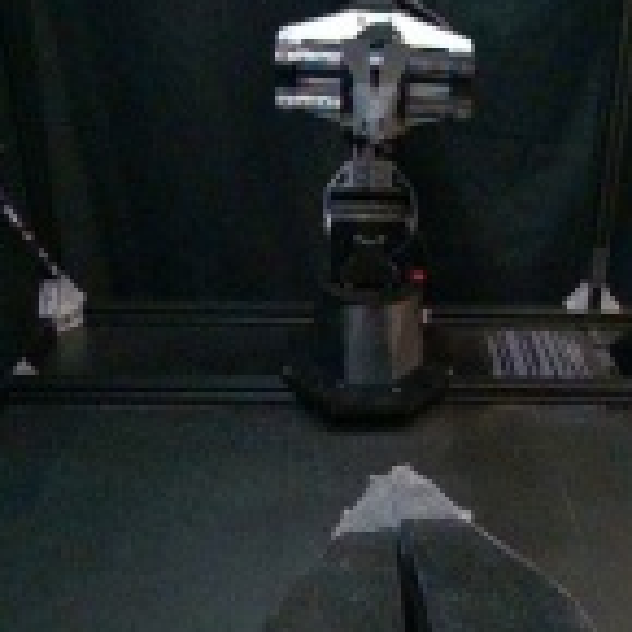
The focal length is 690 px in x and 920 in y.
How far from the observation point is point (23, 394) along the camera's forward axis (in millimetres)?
803

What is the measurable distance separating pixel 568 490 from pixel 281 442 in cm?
30.4

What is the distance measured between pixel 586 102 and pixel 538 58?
8.0 cm

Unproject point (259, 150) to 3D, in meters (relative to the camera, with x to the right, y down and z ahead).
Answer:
(-0.073, -0.161, 0.924)

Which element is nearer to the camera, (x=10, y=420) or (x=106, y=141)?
(x=10, y=420)

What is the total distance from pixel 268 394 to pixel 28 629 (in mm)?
332

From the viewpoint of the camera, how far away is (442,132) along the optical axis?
3.004 feet

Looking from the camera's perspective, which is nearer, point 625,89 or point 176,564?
point 176,564

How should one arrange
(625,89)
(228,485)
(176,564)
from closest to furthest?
(176,564)
(228,485)
(625,89)

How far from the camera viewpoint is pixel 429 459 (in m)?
0.71

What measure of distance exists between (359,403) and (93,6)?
491mm

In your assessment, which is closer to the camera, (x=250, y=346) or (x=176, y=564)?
(x=176, y=564)

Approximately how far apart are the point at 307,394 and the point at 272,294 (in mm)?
225

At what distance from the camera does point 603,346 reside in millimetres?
917

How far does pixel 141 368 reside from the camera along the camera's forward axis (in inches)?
33.95

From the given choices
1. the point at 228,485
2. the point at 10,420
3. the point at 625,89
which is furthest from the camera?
the point at 625,89

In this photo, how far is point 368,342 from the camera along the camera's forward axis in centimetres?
76.8

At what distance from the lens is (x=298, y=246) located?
960 millimetres

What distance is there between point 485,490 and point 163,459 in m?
0.33

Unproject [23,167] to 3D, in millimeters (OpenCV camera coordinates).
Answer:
(-356, -134, 881)

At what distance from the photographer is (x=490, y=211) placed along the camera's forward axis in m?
0.94

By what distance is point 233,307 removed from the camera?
965mm

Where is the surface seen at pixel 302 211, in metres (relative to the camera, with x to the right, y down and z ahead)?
(-0.016, -0.104, 0.946)
